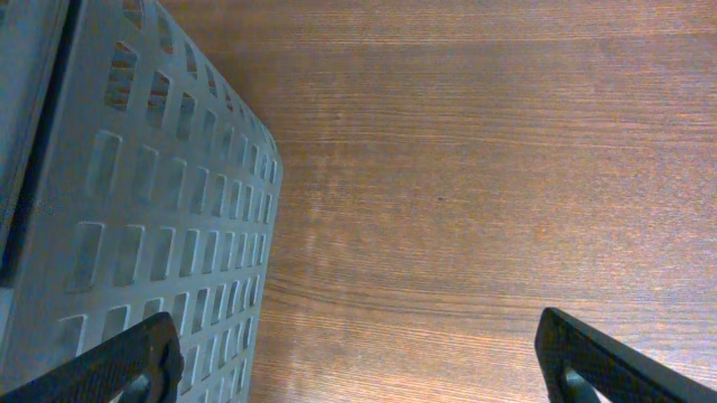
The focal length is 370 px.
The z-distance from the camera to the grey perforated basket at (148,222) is 17.3 cm.
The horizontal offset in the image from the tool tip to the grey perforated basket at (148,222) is 10.1 cm to the left.
